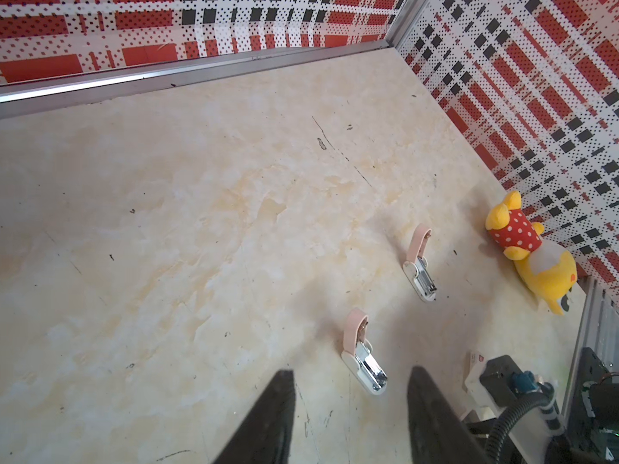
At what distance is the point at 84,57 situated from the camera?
1.275 feet

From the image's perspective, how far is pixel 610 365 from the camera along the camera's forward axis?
1.688 feet

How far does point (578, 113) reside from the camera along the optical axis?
1.674 feet

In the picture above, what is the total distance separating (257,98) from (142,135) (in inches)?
6.55

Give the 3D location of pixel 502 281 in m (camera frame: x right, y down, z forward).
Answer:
(0.355, 0.085, 0.494)

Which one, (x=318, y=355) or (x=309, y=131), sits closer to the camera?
(x=318, y=355)

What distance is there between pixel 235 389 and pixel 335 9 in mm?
612

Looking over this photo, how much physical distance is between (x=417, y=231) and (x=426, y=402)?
1.091 feet

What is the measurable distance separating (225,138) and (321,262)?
0.20m

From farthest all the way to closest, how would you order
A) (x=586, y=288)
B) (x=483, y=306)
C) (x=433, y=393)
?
(x=586, y=288) > (x=483, y=306) > (x=433, y=393)

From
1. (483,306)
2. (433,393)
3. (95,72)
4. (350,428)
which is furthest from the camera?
(483,306)

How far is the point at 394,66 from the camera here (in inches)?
25.16

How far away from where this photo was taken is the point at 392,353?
1.209 feet

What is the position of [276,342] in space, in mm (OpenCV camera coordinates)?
(-32, 111, 328)

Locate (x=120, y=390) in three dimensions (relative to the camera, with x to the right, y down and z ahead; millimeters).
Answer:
(-154, 123, 274)

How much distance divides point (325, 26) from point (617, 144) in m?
0.62

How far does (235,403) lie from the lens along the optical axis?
29.6cm

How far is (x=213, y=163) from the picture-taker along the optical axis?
1.259 ft

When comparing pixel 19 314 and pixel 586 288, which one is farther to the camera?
pixel 586 288

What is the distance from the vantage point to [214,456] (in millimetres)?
276

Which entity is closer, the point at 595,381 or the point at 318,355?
the point at 318,355

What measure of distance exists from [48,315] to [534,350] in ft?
2.10

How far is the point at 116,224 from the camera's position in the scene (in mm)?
322
